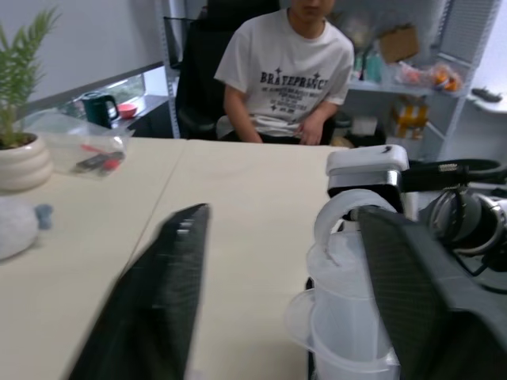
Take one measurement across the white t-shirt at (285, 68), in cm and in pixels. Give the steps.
Physical size ≈ 42.0 cm
Edges: (245, 102), (336, 28)
Size in pixels = √((336 − 245)² + (102 − 28)²) = 117 px
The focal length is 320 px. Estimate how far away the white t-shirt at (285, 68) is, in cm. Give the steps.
Depth = focal length × physical size ÷ size in pixels = 320 × 42.0 ÷ 117 = 114.9 cm
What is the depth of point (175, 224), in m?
0.082
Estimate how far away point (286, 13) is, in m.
1.077
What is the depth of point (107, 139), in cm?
63.5
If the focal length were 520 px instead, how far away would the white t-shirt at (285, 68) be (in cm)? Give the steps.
Depth = focal length × physical size ÷ size in pixels = 520 × 42.0 ÷ 117 = 186.7 cm
